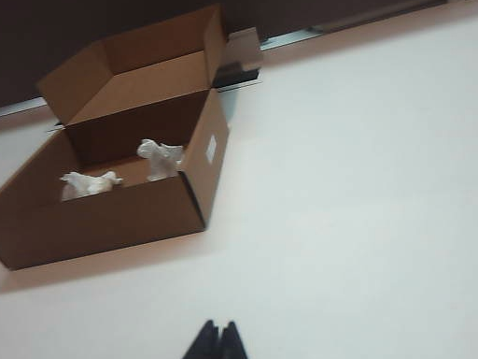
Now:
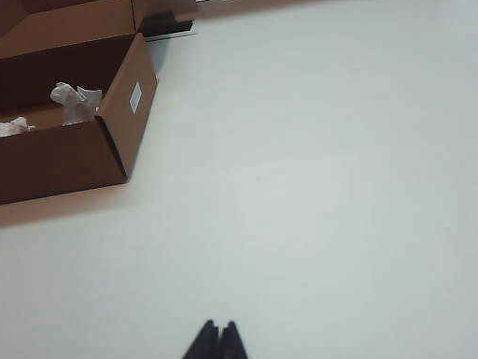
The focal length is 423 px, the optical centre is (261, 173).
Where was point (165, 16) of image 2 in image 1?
[233, 67]
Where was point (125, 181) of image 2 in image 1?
[204, 229]
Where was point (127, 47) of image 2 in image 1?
[203, 102]
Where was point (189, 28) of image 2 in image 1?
[256, 77]
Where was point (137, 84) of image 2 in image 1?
[212, 136]
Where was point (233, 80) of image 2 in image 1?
[301, 126]
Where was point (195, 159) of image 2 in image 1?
[268, 206]
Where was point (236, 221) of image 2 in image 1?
[312, 269]
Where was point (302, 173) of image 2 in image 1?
[375, 219]
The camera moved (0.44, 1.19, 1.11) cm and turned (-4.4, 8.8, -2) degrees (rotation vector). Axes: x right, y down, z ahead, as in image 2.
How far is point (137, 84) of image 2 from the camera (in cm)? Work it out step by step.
Match in image 1: (212, 136)
Lens distortion: small
With the camera's turn undone = (212, 136) rotated by (4.4, -8.8, 2) degrees = (146, 98)
Shift in y = 98 - 84 = 14 px
Pixels from centre = 98 - 173 = -75 px
Depth = (focal length · move down - pixels from centre · move ahead) / shift = (423 · 1.19 - (-75) · 1.11) / 14 = (503.37 - (-83.25)) / 14 = 586.62 / 14 = 41.9 cm
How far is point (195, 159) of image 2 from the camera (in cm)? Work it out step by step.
Match in image 1: (268, 206)
Lens distortion: small
With the camera's turn undone = (268, 206) rotated by (4.4, -8.8, 2) degrees = (202, 173)
Shift in y = 173 - 159 = 14 px
Pixels from centre = 173 - 173 = 0 px
Depth = (focal length · move down - pixels from centre · move ahead) / shift = (423 · 1.19 - 0 · 1.11) / 14 = (503.37 - 0) / 14 = 503.37 / 14 = 36.0 cm
